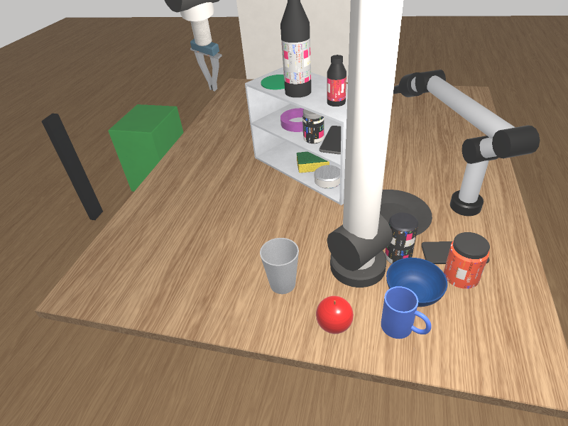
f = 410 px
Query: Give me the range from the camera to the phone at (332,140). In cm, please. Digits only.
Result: 120
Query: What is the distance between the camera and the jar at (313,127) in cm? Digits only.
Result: 117
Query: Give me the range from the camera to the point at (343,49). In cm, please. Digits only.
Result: 214
